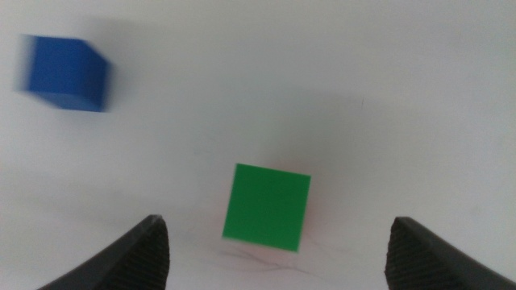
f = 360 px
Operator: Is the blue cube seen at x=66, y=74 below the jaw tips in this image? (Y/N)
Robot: N
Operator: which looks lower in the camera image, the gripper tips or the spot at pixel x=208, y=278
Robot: the spot at pixel x=208, y=278
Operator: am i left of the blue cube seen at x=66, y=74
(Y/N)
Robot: N
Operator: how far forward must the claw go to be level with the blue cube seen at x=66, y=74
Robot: roughly 217 millimetres
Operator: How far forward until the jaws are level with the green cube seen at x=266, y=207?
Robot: roughly 109 millimetres
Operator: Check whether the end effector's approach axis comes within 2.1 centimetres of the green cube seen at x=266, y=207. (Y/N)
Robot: N
